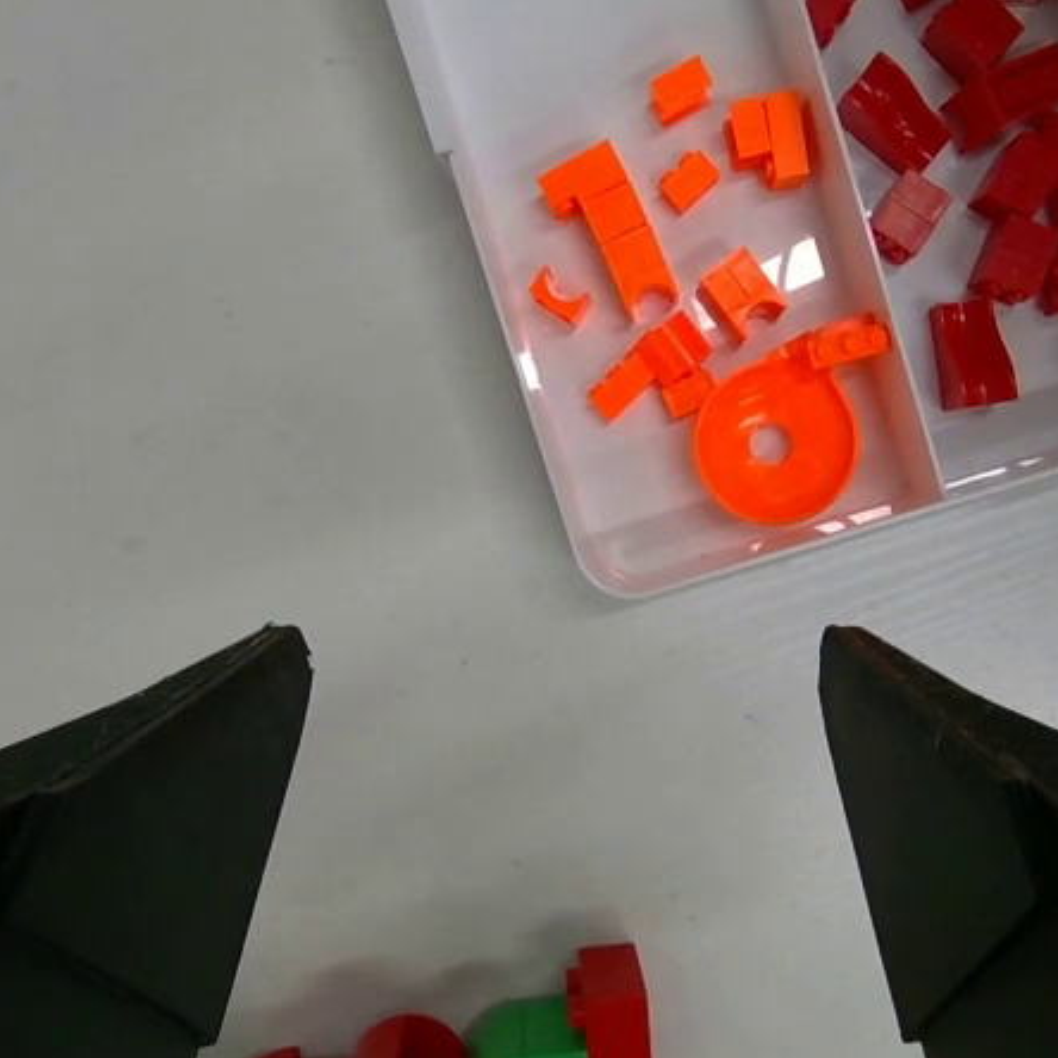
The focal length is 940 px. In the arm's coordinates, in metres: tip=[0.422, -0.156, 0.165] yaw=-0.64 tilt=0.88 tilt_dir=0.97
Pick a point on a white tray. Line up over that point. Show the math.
White tray: at (534, 55)
Going straight down, the gripper lands at: (596, 593)
Offset right in the image ≈ -0.018 m
Offset up in the image ≈ 0.163 m
Image right, in the arm's axes = (cos(yaw), sin(yaw)) = (cos(-0.64), sin(-0.64)) = (0.802, -0.597)
Image up, in the arm's axes = (-sin(yaw), cos(yaw)) = (0.597, 0.802)
Move = offset right × image right + offset up × image up = -0.018 × (0.802, -0.597) + 0.163 × (0.597, 0.802) = (0.083, 0.141) m
Goal = tip + move = (0.422, -0.156) + (0.083, 0.141) = (0.505, -0.015) m
Distance to move = √(0.083² + 0.141²) = 0.164 m
Lined up before the move (within 0.02 m)? 0.164 ≥ 0.02, so no
